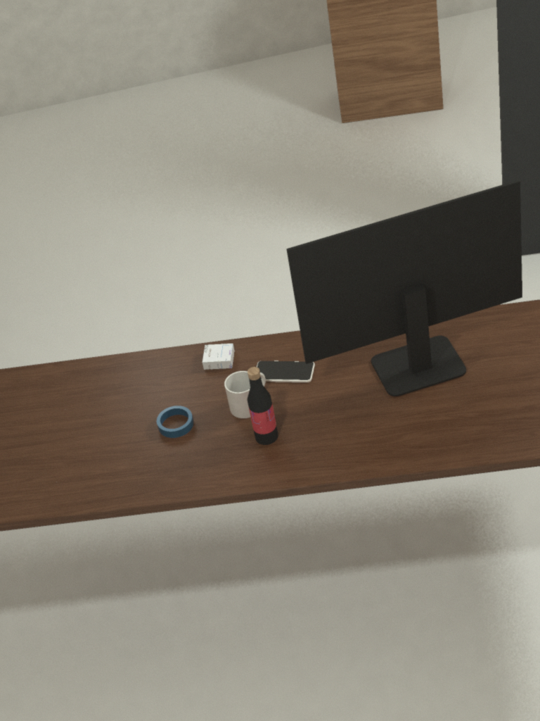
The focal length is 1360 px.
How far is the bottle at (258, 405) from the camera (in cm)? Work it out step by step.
Actual span ≈ 5.6 cm
Edges: (249, 408), (271, 403)
Apparent span = √((271 - 249)² + (408 - 403)²) = 23 px
Distance = focal length · actual span / apparent span = 1360 · 5.6 / 23 = 331.1 cm
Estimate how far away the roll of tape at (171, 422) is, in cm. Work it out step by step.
Actual span ≈ 9.3 cm
Edges: (157, 426), (192, 417)
Apparent span = √((192 - 157)² + (426 - 417)²) = 36 px
Distance = focal length · actual span / apparent span = 1360 · 9.3 / 36 = 351.3 cm
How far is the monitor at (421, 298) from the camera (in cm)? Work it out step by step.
Actual span ≈ 59.6 cm
Edges: (301, 334), (521, 269)
Apparent span = √((521 - 301)² + (334 - 269)²) = 229 px
Distance = focal length · actual span / apparent span = 1360 · 59.6 / 229 = 354.0 cm
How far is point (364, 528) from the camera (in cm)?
402.1
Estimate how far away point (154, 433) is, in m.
3.56
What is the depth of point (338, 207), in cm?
522.0
